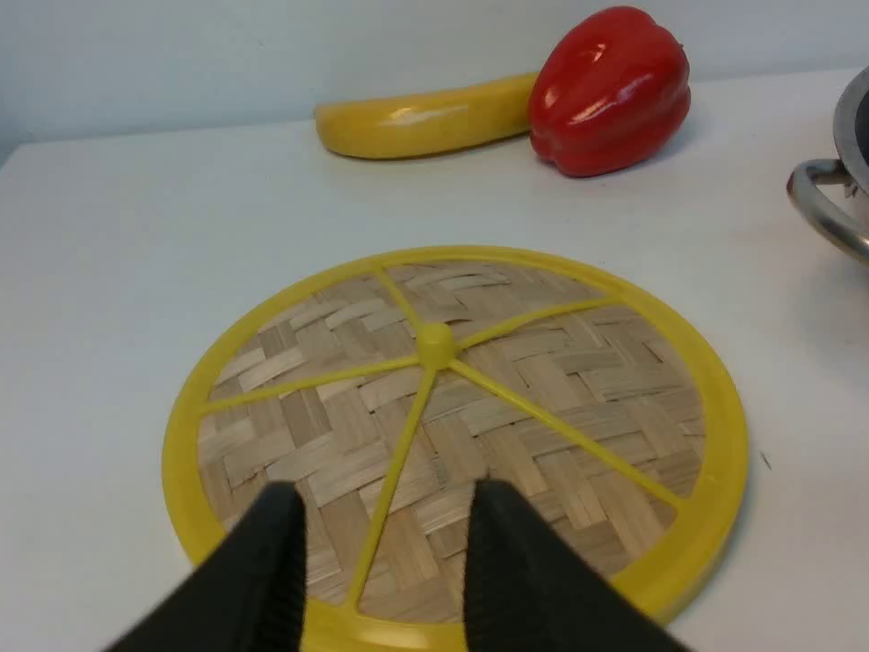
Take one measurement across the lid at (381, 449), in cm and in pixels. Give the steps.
Physical size ≈ 21.2 cm
Edge pixels: (165, 449), (746, 449)
Size in pixels = 746 − 165 = 581 px
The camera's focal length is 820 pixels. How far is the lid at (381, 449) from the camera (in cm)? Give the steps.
Depth = focal length × physical size ÷ size in pixels = 820 × 21.2 ÷ 581 = 29.9 cm
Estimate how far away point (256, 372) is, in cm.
33.6
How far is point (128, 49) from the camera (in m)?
0.541
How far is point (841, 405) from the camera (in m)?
0.313
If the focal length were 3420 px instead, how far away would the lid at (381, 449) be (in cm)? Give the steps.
Depth = focal length × physical size ÷ size in pixels = 3420 × 21.2 ÷ 581 = 124.8 cm
